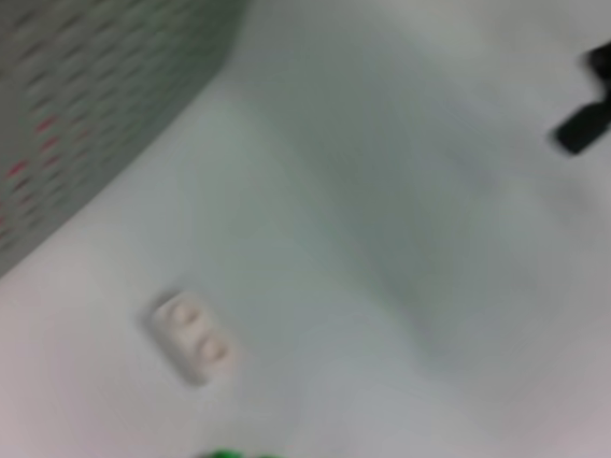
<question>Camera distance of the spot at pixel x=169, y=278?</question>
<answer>~23.7 centimeters</answer>
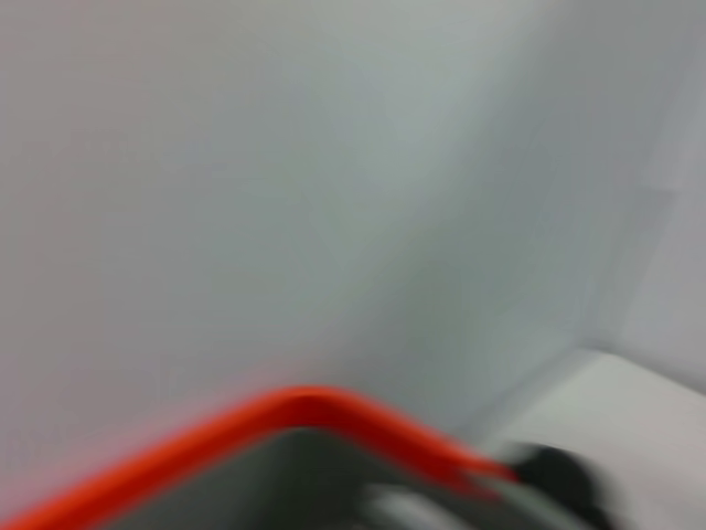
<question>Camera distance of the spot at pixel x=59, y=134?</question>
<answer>~22.9 centimeters</answer>
